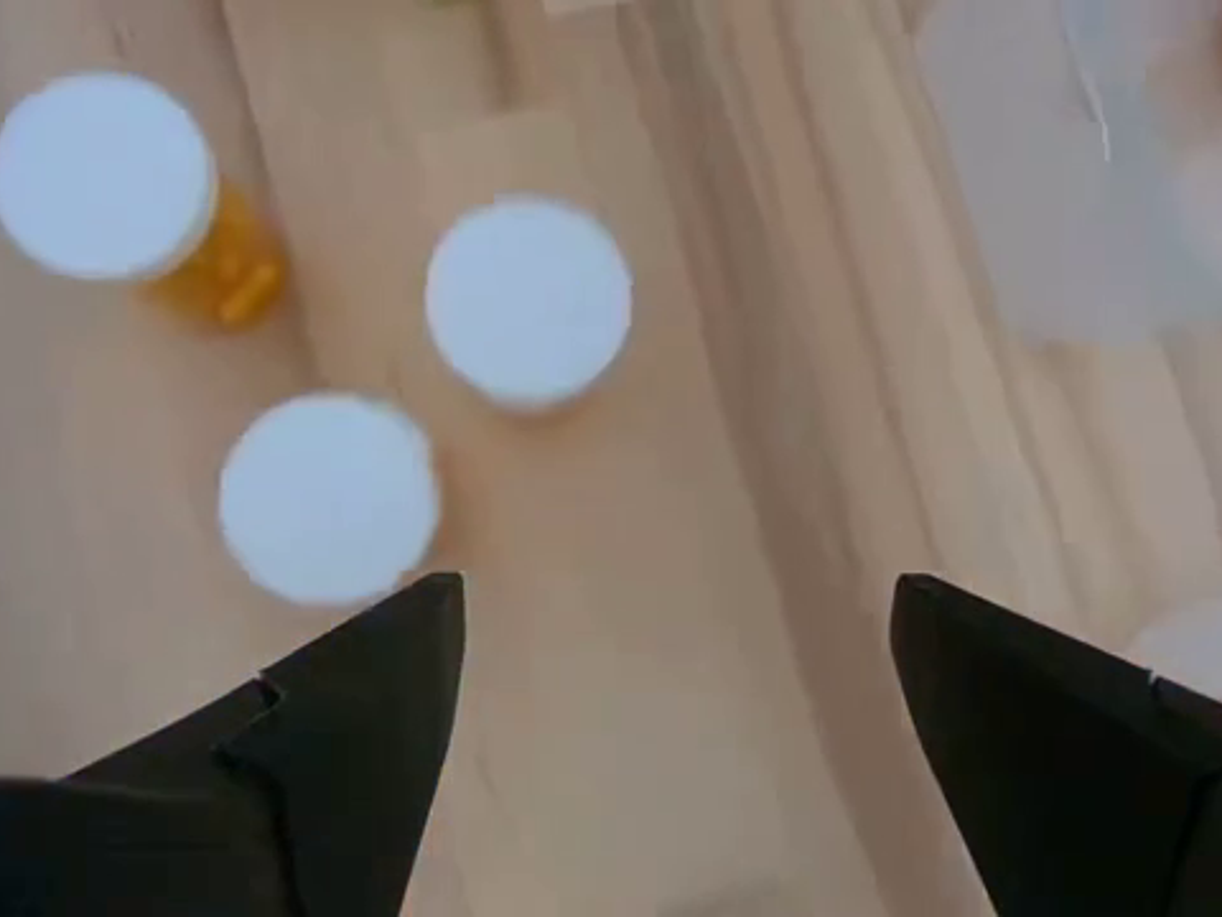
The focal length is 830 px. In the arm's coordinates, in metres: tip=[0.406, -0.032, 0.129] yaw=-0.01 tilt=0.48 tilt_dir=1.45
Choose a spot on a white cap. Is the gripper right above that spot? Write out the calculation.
White cap: pixel (103, 179)
Spot straight below the gripper: (623, 580)
Error right in the image ≈ -0.118 m
Error up in the image ≈ 0.087 m
Image right, in the arm's axes = (cos(yaw), sin(yaw)) = (cos(-0.01), sin(-0.01)) = (1.000, -0.010)
Image up, in the arm's axes = (-sin(yaw), cos(yaw)) = (0.010, 1.000)
Move = error right · image right + error up · image up = -0.118 · (1.000, -0.010) + 0.087 · (0.010, 1.000) = (-0.117, 0.088) m
Target = tip + move = (0.406, -0.032) + (-0.117, 0.088) = (0.289, 0.056) m
Length of the move = √((-0.117)² + 0.088²) = 0.146 m
Lined up (within 0.02 m)? 0.146 ≥ 0.02, so no
